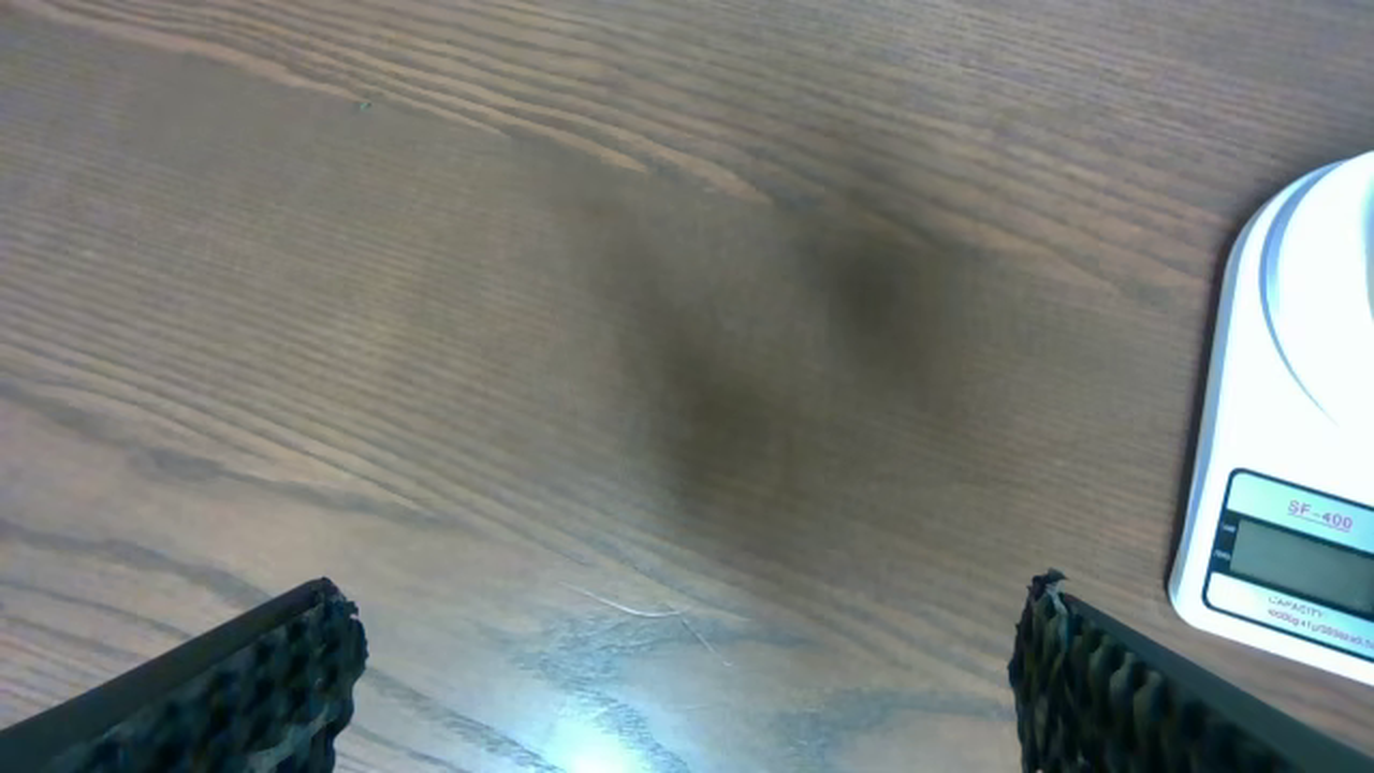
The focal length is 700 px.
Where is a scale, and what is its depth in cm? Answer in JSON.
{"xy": [1272, 582], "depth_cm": 25.8}
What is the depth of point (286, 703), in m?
0.083
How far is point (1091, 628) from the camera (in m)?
0.084
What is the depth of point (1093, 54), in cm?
34.5
